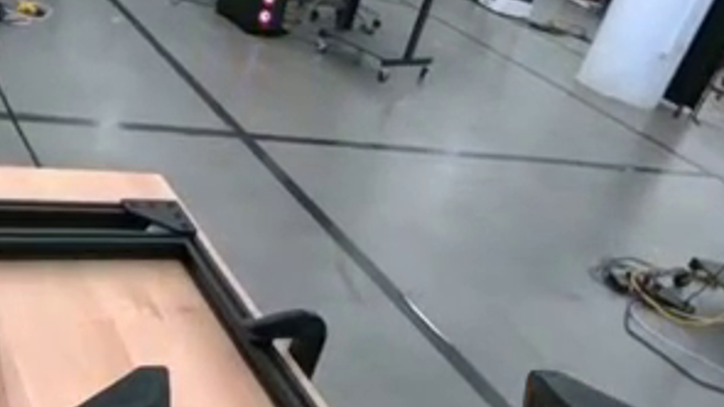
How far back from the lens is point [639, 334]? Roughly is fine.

313 cm

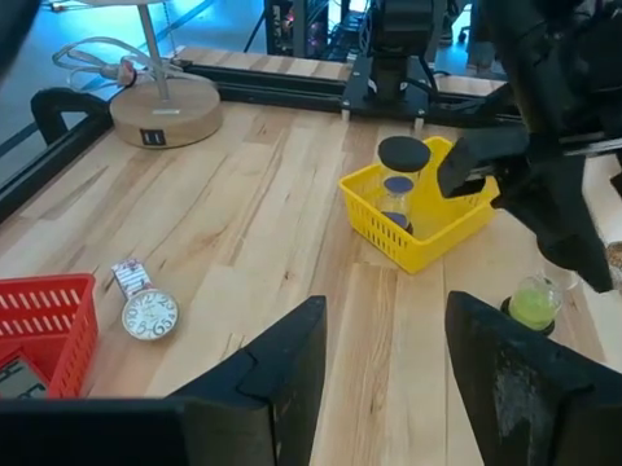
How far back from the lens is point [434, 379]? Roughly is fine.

31 cm

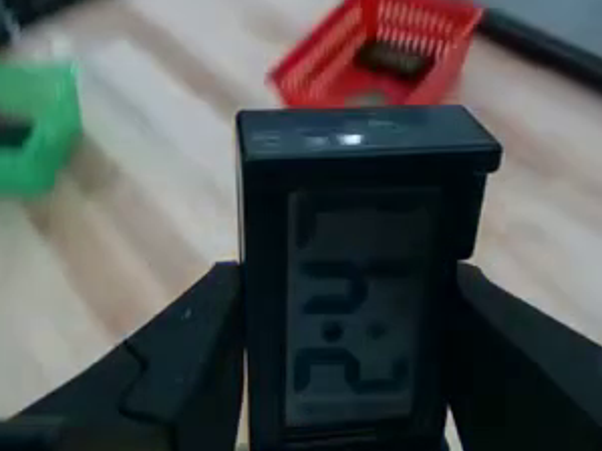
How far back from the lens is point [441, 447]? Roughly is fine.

11 cm

